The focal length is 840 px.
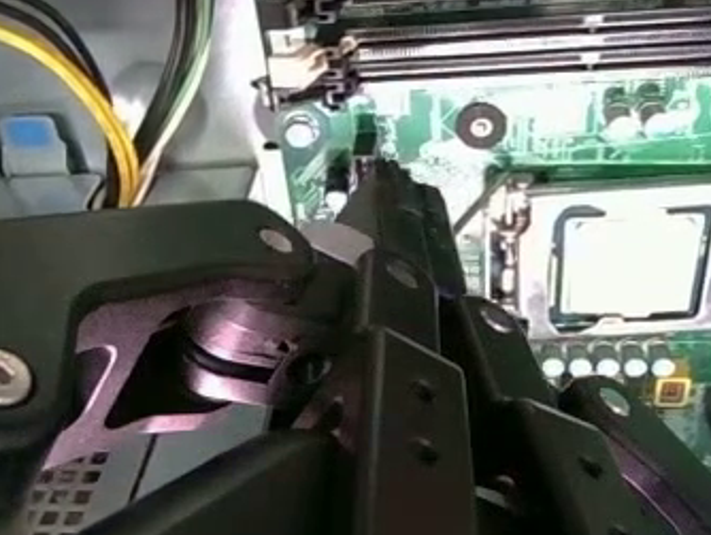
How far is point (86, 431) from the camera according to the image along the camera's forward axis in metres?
0.10

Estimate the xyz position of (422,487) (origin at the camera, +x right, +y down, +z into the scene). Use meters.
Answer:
(0.006, 0.020, 0.078)

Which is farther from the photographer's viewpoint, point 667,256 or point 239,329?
point 667,256

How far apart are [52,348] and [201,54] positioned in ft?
0.41

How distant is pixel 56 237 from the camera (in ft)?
0.30

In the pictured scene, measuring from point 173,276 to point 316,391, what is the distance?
0.98 inches

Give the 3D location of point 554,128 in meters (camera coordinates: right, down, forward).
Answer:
(0.047, -0.033, 0.200)

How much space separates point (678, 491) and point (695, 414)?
156 millimetres

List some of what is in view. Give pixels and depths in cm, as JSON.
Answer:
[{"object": "cpu", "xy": [629, 256], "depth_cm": 21.2}]

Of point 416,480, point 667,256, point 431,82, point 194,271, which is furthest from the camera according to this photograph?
point 667,256

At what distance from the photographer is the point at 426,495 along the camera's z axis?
7.7cm

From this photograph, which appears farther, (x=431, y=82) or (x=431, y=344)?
(x=431, y=82)

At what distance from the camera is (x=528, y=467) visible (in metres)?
0.10

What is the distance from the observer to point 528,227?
0.696 feet

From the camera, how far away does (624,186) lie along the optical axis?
20.3 cm

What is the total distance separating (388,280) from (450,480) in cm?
4.3

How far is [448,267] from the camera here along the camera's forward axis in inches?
5.54

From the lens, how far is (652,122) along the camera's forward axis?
0.19m
